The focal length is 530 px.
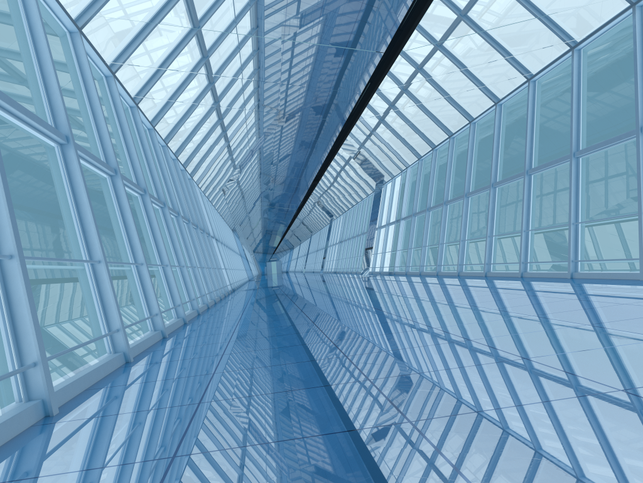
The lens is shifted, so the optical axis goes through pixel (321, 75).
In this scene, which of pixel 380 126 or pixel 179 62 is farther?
pixel 380 126

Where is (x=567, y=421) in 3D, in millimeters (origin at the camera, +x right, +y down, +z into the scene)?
(983, 1380, 2127)

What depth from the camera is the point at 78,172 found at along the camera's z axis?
5570 millimetres

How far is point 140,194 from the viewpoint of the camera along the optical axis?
935cm

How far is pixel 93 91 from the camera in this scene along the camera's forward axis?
7.94 meters

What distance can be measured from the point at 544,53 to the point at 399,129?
458cm

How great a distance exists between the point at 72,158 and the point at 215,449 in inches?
162

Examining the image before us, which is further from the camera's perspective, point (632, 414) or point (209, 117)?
point (209, 117)

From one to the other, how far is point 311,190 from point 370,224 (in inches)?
180

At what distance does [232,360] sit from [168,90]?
22.8ft

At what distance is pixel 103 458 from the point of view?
2281 millimetres

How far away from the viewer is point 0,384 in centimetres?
2434

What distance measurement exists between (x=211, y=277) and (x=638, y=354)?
15.0 metres

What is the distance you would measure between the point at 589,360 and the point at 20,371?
3319mm

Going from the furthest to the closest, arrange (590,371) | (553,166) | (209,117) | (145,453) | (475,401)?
(209,117) → (553,166) → (590,371) → (475,401) → (145,453)

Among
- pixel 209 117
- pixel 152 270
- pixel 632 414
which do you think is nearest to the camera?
pixel 632 414

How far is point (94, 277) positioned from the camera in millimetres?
5252

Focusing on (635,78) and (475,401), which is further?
(635,78)

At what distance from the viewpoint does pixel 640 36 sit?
365 inches

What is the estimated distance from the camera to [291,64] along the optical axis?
28.7ft

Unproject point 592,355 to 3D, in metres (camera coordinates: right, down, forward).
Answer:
(1.65, 1.70, 3.24)

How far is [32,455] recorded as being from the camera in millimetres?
2436

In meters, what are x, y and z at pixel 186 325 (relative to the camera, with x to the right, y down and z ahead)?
(-2.13, 3.95, 8.41)
